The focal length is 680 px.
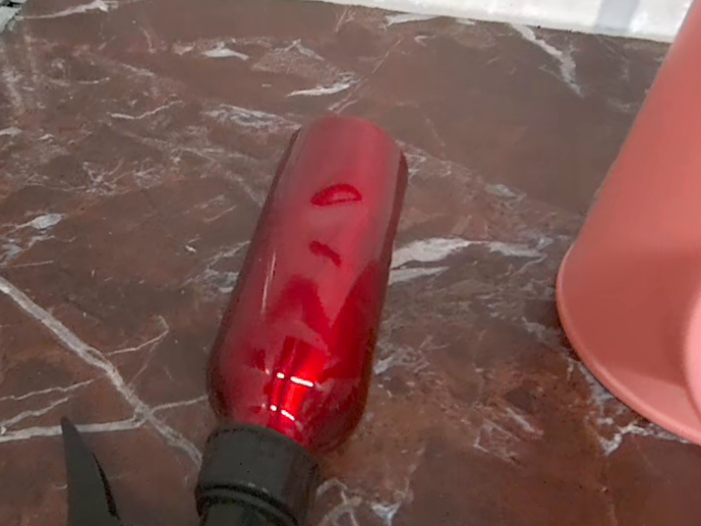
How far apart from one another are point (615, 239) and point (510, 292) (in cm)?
4.8

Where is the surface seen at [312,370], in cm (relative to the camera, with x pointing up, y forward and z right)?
(-2.7, 18.9, -1.2)

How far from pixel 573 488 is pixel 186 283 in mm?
140

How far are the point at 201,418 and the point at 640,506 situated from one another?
130mm

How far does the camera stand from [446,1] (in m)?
0.440

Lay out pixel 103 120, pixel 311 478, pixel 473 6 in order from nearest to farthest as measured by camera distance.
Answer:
1. pixel 311 478
2. pixel 103 120
3. pixel 473 6

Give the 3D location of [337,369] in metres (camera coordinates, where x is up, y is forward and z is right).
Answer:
(-0.027, 0.193, -0.005)

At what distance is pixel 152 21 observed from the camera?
0.368 metres

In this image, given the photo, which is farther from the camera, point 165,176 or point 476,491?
point 165,176

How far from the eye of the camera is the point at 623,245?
22.7 cm

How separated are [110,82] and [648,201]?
24.2 centimetres

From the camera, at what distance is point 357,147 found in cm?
23.7

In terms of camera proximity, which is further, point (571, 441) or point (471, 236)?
point (471, 236)

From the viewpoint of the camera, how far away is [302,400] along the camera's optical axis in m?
0.185

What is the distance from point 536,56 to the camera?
37.9 cm

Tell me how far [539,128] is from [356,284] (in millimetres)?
168

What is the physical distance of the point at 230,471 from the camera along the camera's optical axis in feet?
0.555

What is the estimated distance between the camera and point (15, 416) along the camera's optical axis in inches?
8.11

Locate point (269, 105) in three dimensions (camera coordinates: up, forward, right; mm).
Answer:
(72, 331, -42)

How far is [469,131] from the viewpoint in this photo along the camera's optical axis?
0.332 metres

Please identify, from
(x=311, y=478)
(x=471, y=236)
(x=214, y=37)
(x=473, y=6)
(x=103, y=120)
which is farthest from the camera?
(x=473, y=6)

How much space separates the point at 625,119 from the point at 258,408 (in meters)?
0.243

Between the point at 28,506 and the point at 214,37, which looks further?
the point at 214,37
